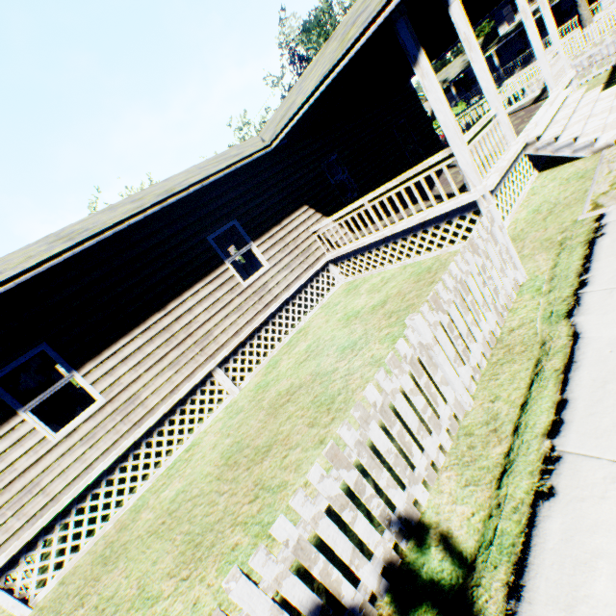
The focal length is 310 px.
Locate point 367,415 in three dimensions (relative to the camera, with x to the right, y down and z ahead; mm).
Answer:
(487, 883, 2535)

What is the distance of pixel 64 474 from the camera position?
5.76 m

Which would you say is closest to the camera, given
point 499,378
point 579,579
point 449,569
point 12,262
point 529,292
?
point 579,579

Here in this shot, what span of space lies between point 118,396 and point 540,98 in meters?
15.9

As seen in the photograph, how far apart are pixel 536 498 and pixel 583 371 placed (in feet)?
4.41

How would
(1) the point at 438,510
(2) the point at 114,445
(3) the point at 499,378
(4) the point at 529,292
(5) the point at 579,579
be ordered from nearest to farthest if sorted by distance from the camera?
(5) the point at 579,579
(1) the point at 438,510
(3) the point at 499,378
(4) the point at 529,292
(2) the point at 114,445

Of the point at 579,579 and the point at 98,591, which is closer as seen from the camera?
the point at 579,579

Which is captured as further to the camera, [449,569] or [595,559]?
[449,569]

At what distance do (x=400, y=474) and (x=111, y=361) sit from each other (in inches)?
243

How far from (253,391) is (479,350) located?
5.23 m

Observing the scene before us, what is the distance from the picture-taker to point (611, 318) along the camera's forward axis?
3.17 metres

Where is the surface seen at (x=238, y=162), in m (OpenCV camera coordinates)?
(-1.63, -3.42, 7.21)

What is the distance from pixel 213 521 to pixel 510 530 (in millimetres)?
3860

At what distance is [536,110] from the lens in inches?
378

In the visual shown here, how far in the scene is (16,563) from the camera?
5344 mm

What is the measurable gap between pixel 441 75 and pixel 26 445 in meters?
59.6

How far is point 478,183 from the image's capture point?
5.93m

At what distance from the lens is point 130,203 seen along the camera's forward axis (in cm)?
848

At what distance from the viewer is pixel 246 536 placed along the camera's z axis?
12.5ft

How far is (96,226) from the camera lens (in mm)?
6383

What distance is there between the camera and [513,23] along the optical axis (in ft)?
117

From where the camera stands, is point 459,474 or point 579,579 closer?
point 579,579

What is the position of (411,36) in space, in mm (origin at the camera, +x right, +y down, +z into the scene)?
(1741, -4576, 5184)
